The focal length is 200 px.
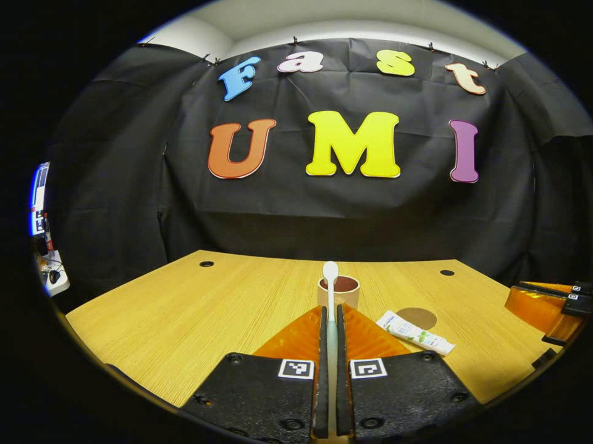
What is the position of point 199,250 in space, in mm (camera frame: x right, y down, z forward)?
(-419, 129, 763)

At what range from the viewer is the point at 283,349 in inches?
3.22

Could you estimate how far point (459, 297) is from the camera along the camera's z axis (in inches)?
12.63

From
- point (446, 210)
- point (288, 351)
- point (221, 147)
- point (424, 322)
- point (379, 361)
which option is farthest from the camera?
point (221, 147)

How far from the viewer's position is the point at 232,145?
2.316ft

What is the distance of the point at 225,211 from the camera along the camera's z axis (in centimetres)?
72.0

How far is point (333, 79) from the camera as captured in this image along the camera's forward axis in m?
0.610

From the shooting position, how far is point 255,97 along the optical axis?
681 millimetres

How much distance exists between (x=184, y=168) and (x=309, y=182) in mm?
539

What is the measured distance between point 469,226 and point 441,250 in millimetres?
162

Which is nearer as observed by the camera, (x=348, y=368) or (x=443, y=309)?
(x=348, y=368)

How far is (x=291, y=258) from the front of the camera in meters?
0.704

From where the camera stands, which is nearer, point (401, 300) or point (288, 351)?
point (288, 351)

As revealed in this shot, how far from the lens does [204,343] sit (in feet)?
0.777

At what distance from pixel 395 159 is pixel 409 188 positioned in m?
0.128

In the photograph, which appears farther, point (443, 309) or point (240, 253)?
point (240, 253)

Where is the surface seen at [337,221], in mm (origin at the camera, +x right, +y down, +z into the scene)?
(137, -1, 649)

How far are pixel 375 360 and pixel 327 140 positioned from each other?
0.701 meters

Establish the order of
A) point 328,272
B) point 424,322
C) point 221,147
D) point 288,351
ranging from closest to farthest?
point 288,351, point 328,272, point 424,322, point 221,147

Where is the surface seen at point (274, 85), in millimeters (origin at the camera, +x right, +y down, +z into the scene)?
(-132, -670, 662)

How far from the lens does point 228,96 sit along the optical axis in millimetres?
700

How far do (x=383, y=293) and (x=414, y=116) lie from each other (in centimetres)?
71.9

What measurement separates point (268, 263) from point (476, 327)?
0.622 meters
